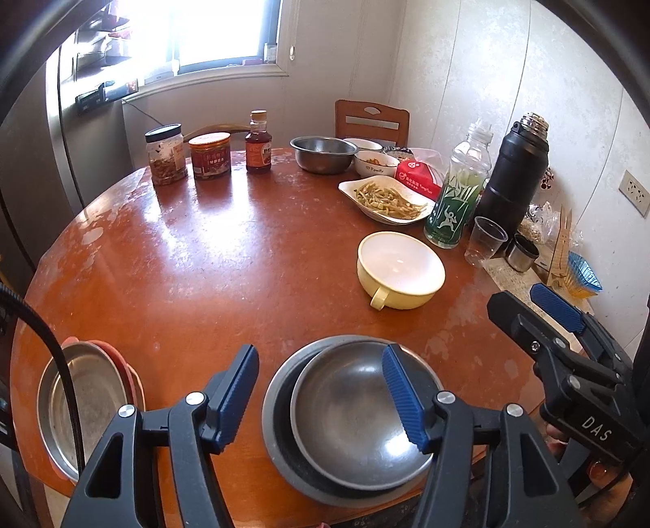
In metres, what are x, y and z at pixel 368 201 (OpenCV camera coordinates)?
(0.088, -0.157, 0.455)

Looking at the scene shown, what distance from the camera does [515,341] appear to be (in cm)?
9.3

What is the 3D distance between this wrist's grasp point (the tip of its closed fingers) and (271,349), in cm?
13.1

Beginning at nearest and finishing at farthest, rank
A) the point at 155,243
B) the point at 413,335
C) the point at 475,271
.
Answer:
the point at 413,335, the point at 155,243, the point at 475,271

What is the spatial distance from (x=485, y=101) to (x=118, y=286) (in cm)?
121.8

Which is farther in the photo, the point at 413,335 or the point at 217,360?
the point at 413,335

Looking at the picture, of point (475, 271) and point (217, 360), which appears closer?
point (217, 360)

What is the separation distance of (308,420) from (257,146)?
0.533 metres

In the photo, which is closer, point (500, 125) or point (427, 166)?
point (427, 166)

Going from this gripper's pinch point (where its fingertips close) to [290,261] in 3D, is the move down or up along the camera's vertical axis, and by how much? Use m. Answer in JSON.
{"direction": "up", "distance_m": 0.064}

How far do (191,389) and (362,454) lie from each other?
167mm

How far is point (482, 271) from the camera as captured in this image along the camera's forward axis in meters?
0.373

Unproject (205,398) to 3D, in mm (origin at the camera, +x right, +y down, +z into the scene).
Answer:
(-41, 41, 74)

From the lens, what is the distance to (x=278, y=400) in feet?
0.559

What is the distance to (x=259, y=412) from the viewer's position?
0.199 meters

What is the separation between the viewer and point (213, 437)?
61 mm

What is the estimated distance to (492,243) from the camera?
33.0 centimetres

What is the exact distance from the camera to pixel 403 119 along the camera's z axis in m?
1.081

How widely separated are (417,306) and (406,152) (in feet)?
1.913

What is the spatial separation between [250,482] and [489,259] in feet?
1.646

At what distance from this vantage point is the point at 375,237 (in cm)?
32.0

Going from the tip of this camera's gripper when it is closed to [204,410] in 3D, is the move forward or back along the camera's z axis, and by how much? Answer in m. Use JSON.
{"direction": "back", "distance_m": 0.060}

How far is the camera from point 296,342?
256mm

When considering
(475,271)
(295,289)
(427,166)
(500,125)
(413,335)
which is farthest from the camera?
(500,125)

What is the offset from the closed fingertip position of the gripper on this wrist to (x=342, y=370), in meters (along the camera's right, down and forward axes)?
(0.015, 0.033, 0.054)

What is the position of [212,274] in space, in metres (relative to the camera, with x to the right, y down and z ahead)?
(-0.145, -0.011, 0.306)

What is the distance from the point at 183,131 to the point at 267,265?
4.143 feet
